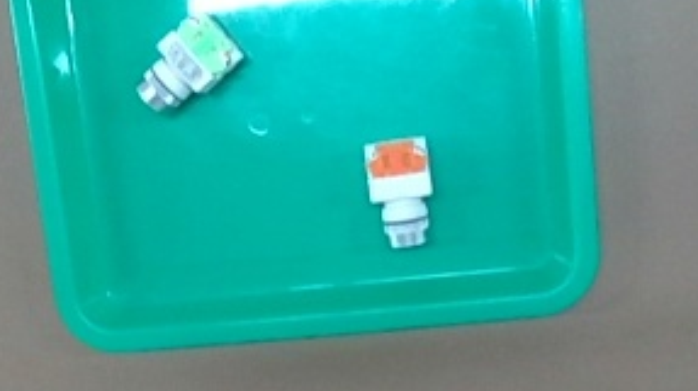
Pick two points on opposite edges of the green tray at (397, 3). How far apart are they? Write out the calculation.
Physical size ≈ 32.8 cm
Opposite edges: (32, 143), (585, 78)
Apparent size = √((585 − 32)² + (143 − 78)²) = 557 px
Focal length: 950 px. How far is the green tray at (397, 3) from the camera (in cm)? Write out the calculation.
Distance from the camera = focal length × physical size / apparent size = 950 × 32.8 / 557 = 55.9 cm
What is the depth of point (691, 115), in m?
0.563
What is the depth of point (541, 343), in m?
0.590
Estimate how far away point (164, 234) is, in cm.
59.8
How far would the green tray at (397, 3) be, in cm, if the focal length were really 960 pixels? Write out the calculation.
Distance from the camera = focal length × physical size / apparent size = 960 × 32.8 / 557 = 56.5 cm
